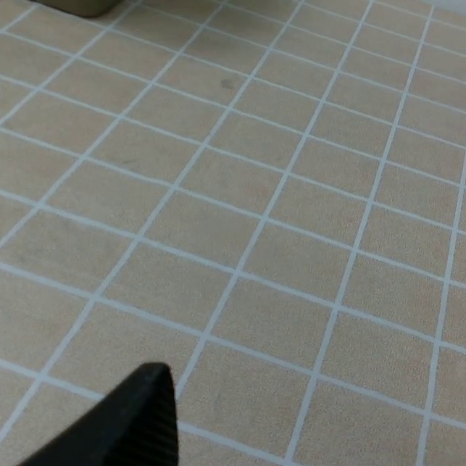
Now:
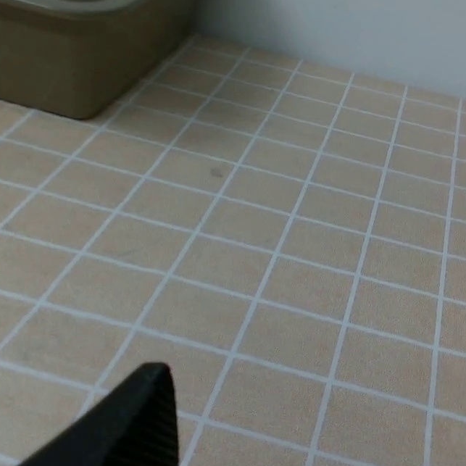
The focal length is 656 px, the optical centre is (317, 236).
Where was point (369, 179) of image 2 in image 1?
[388, 102]
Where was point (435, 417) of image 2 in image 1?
[442, 349]
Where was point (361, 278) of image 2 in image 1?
[374, 205]
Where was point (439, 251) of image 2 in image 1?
[457, 182]
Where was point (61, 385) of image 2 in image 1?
[59, 291]
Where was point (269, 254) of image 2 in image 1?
[280, 172]
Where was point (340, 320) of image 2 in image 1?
[350, 246]
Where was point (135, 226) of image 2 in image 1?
[141, 134]
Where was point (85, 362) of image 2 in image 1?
[85, 270]
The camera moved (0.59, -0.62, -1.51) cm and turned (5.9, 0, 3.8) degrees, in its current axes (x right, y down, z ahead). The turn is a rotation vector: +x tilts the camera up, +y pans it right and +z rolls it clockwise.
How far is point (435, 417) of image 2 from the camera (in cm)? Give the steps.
Same point in image 1: (442, 349)
Lens distortion: small
With the camera's turn undone = (442, 349) rotated by (-5.9, 0, -3.8) degrees = (455, 411)
Disparity in x = 455 - 435 = 20 px
Pixels from centre = 455 - 317 = 138 px
Depth = (focal length * move right - pixels from centre * move ahead) / disparity = (656 * 0.59 - 138 * (-1.51)) / 20 = (387.04 - (-208.38)) / 20 = 595.42 / 20 = 29.8 cm
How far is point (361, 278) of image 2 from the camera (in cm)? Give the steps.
Same point in image 1: (374, 205)
Lens distortion: small
With the camera's turn undone = (374, 205) rotated by (-5.9, 0, -3.8) degrees = (374, 269)
Disparity in x = 374 - 361 = 13 px
Pixels from centre = 374 - 317 = 57 px
Depth = (focal length * move right - pixels from centre * move ahead) / disparity = (656 * 0.59 - 57 * (-1.51)) / 13 = (387.04 - (-86.07)) / 13 = 473.11 / 13 = 36.4 cm
